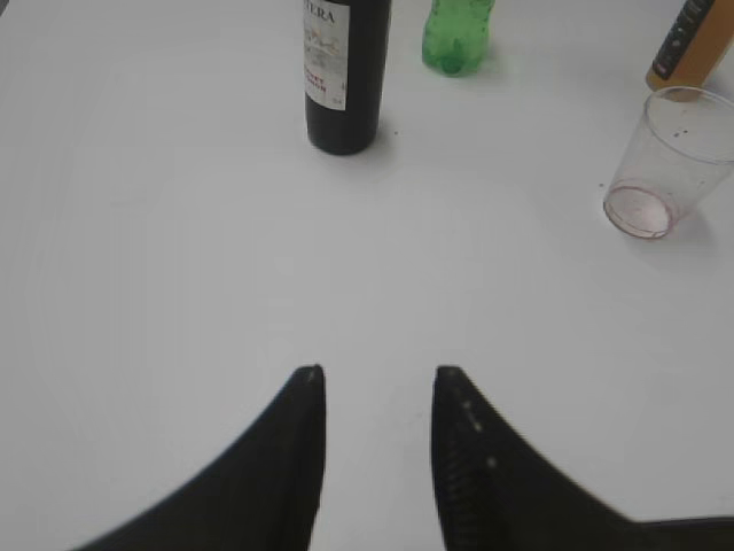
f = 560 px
### Tell me: the point at [232, 51] or the point at [454, 466], which is nearer the camera?
The point at [454, 466] is nearer.

### Depth ordering question: the point at [626, 49] in front of the point at [694, 254] relative to the camera?
No.

### How far into the scene is the point at [270, 90], counting from the camera?
Close to 51 cm.

### How far does the point at [296, 148] lie from the point of view of this shot?
That's 47 cm.

### the depth at the point at [615, 279]?
Approximately 41 cm.

